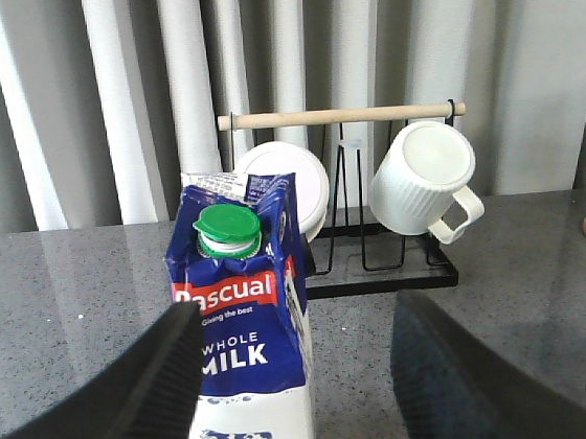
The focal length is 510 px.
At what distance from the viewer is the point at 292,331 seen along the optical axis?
25.7 centimetres

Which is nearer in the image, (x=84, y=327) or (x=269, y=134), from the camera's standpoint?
(x=84, y=327)

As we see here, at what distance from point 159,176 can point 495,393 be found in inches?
25.07

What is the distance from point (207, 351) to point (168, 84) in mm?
439

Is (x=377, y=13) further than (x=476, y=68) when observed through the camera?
No

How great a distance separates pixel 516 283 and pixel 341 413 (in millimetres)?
249

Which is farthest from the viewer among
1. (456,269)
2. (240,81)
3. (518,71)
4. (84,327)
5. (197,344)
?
(518,71)

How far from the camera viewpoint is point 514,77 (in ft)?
2.121

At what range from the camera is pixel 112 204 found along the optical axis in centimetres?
71.3

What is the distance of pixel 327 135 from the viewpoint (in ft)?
2.105

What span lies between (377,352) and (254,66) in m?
0.366

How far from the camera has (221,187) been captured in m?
0.278

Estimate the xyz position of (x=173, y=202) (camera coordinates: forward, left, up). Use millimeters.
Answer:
(701, 161, 24)

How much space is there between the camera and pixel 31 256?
0.620 meters

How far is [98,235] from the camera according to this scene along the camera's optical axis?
0.659 metres

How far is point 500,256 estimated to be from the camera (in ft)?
1.881

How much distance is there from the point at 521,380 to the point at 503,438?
17 millimetres

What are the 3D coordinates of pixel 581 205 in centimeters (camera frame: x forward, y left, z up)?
(67.6, -38.1, 1.9)

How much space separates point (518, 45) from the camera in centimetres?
62.7

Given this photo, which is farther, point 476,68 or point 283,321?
point 476,68

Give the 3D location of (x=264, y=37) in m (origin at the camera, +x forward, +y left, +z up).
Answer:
(0.609, 0.034, 0.217)

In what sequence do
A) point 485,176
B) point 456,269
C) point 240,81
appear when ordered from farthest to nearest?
point 485,176, point 240,81, point 456,269

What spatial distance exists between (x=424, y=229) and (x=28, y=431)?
1.555 feet
